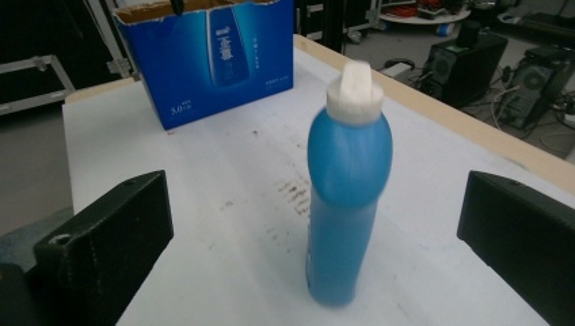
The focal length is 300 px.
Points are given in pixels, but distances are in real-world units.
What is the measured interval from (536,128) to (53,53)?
8.549 feet

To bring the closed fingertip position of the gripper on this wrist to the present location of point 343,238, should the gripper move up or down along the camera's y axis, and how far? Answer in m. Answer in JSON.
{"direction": "down", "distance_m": 0.042}

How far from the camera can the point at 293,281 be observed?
28.0cm

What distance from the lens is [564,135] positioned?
1536 mm

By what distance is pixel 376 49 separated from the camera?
247.8 centimetres

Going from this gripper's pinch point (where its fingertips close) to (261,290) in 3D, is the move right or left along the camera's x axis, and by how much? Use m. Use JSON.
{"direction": "left", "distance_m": 0.033}

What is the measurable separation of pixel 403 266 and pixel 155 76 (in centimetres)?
39.7

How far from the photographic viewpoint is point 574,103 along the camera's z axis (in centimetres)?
163.5

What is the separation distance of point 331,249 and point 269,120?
0.318m

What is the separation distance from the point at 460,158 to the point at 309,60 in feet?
1.268

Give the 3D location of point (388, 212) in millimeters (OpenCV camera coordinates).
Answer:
(116, 57, 336)

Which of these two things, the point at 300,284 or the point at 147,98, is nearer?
the point at 300,284

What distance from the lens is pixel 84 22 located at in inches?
59.31

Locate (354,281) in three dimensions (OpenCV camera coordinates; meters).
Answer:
(0.054, 0.095, 0.234)

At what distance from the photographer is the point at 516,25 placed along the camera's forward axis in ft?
7.948

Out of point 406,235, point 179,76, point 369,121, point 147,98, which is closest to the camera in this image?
point 369,121

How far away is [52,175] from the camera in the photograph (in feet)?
4.512

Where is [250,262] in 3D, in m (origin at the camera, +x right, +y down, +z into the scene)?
(-0.037, 0.101, 0.296)

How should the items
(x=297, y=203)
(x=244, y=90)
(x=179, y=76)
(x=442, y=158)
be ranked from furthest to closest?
1. (x=244, y=90)
2. (x=179, y=76)
3. (x=442, y=158)
4. (x=297, y=203)

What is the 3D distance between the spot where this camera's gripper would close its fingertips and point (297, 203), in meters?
0.243

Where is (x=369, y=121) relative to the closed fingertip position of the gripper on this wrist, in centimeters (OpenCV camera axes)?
(3.3, -2.7, 3.7)

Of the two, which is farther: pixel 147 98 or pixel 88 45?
pixel 88 45

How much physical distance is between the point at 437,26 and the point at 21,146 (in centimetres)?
330.3

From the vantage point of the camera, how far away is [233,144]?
0.441 metres

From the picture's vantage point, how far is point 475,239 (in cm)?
8.8

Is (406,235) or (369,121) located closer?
(369,121)

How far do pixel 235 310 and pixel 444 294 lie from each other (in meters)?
0.189
